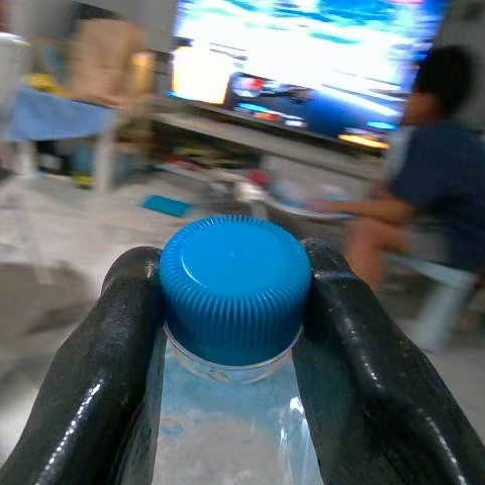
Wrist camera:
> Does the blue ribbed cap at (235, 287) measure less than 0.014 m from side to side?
no
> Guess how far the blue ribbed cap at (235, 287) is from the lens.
73 mm
